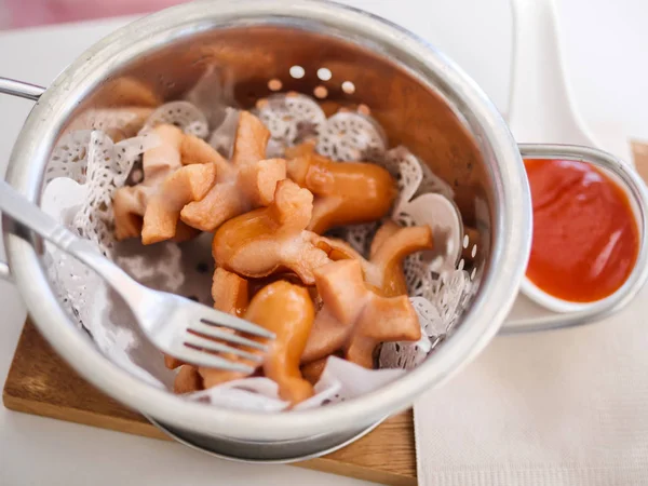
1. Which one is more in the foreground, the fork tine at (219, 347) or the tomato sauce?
The fork tine
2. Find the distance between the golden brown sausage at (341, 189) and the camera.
31.1 cm
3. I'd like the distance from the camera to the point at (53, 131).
27.1 cm
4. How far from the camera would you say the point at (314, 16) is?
29.3 cm
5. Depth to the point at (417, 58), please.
28.8 cm
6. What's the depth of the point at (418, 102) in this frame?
30.1 cm
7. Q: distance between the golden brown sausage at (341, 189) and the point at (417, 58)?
5.0 cm
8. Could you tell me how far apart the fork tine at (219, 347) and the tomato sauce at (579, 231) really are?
14.0 cm
